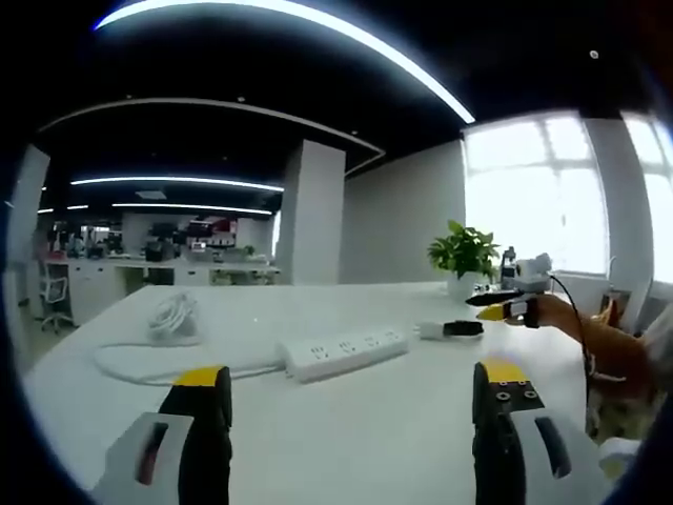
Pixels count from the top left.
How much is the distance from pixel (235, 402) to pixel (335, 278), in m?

approx 3.01 metres

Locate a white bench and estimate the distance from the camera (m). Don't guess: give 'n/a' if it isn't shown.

(347, 421), 0.18 metres

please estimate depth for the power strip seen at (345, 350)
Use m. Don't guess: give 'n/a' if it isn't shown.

It's about 0.30 metres away.

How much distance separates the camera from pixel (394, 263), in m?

Somewhere near 3.14 metres.

